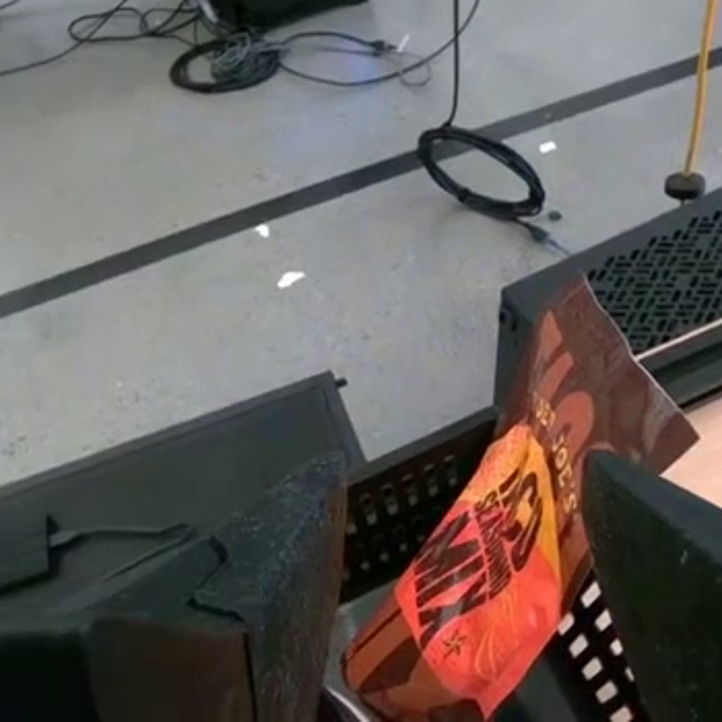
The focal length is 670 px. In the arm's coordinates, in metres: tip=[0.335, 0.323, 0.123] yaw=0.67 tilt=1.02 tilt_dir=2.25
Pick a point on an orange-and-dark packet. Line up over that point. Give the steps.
Orange-and-dark packet: at (444, 650)
Where the gripper would land: (449, 606)
Error right in the picture ≈ -0.002 m
Error up in the picture ≈ -0.010 m
Picture right, in the arm's axes = (cos(yaw), sin(yaw)) = (cos(0.67), sin(0.67)) = (0.784, 0.621)
Picture up, in the arm's axes = (-sin(yaw), cos(yaw)) = (-0.621, 0.784)
Move = error right · picture right + error up · picture up = -0.002 · (0.784, 0.621) + (-0.010) · (-0.621, 0.784) = (0.005, -0.009) m
New position = tip + move = (0.335, 0.323) + (0.005, -0.009) = (0.340, 0.314) m
Length of the move = √(0.005² + (-0.009)²) = 0.010 m
Lined up before the move (within 0.02 m)? 0.010 < 0.02, so yes
